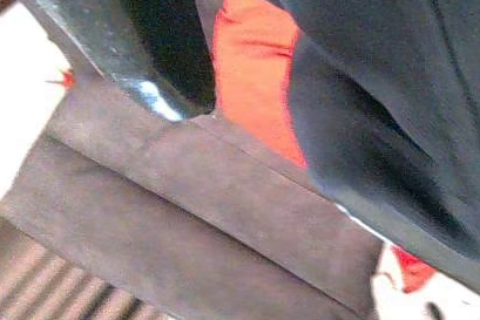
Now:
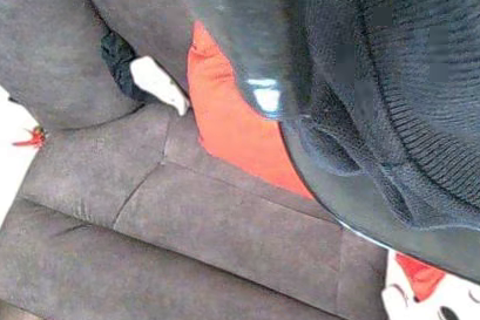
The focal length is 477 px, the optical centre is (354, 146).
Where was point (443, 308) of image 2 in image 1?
[429, 304]
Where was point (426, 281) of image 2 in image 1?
[417, 275]
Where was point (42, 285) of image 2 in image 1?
[53, 219]
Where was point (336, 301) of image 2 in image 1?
[327, 280]
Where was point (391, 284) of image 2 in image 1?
[382, 271]
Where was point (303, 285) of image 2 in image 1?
[298, 259]
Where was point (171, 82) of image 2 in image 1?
hidden
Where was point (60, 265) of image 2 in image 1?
[71, 202]
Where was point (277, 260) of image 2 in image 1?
[277, 231]
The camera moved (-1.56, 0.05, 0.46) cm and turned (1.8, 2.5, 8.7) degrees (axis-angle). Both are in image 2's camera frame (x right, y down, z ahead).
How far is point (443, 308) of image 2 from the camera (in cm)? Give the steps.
Same point in image 1: (429, 304)
Lens distortion: small
Corrected for the turn = (429, 304) rotated by (-1.8, -2.5, -8.7) degrees = (433, 308)
Disparity in x = 433 − 443 = -10 px
Pixels from centre = 433 − 354 = 79 px
Depth = (focal length × move right − pixels from centre × move ahead) ÷ disparity = (477 × (-1.56) − 79 × 0.46) ÷ (-10) = (-744.12 − 36.34) ÷ (-10) = -780.46 ÷ (-10) = 78.0 cm
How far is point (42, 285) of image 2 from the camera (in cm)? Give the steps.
Same point in image 1: (53, 219)
Lens distortion: small
Corrected for the turn = (53, 219) rotated by (-1.8, -2.5, -8.7) degrees = (37, 285)
Disparity in x = 37 − 42 = -5 px, too small to triangulate
Depth by eye ≈ 102.7 cm
